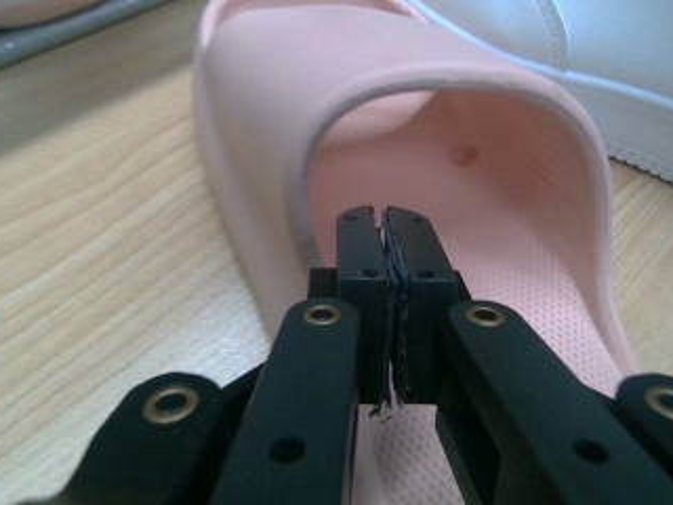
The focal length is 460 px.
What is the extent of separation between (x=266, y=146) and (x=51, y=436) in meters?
0.104

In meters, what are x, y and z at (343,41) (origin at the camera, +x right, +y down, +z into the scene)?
(0.002, -0.042, 0.089)

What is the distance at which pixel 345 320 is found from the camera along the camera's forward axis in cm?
7.3

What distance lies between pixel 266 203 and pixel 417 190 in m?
0.077

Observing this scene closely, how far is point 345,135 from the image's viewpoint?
171 millimetres

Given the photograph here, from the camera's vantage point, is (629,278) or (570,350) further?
(629,278)

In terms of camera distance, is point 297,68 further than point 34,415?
No

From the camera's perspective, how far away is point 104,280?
150 mm

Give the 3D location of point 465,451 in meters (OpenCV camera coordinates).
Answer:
(0.020, 0.031, 0.070)

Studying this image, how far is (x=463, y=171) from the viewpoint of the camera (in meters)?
0.158

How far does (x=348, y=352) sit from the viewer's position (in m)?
0.066

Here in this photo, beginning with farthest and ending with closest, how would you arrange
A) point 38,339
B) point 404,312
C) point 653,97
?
point 653,97, point 38,339, point 404,312

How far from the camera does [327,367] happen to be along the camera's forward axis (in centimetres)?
6.3

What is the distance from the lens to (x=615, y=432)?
2.00 inches

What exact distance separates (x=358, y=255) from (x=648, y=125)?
0.502ft

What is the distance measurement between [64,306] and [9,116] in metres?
0.089

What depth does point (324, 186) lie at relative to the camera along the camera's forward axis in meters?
0.167

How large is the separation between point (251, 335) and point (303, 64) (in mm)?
87

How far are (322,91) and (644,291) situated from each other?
151mm

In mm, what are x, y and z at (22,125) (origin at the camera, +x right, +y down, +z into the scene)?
(-122, -50, 179)

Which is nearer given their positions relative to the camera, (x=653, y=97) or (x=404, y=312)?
(x=404, y=312)

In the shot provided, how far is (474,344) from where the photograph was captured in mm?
67

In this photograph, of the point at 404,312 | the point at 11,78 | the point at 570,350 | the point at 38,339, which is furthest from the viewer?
the point at 11,78
